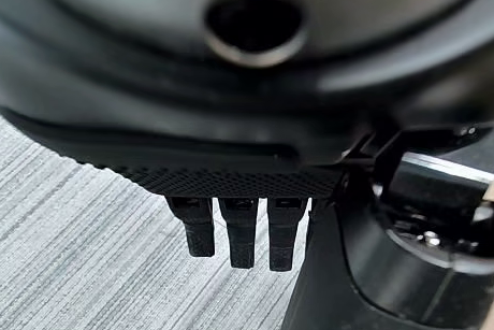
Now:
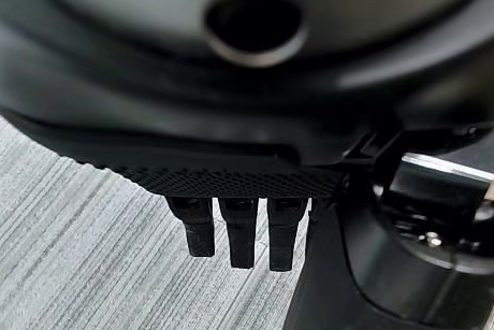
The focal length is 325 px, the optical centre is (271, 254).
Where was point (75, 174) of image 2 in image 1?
hidden
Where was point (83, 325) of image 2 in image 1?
[52, 293]
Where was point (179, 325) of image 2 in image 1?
[148, 304]
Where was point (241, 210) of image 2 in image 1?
on the gripper
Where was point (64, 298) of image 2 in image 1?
[37, 264]
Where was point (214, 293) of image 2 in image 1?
[186, 278]
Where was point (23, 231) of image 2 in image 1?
[3, 195]
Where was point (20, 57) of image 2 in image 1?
on the gripper
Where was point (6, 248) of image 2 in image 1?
out of view
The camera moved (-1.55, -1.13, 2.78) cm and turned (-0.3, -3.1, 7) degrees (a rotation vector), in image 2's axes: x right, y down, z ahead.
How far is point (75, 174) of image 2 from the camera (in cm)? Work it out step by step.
Same point in image 1: hidden, so can't triangulate
Depth ≈ 57.7 cm
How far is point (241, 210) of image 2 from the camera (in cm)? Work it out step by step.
Same point in image 1: it moves with the camera, so can't triangulate
Depth ≈ 14.2 cm
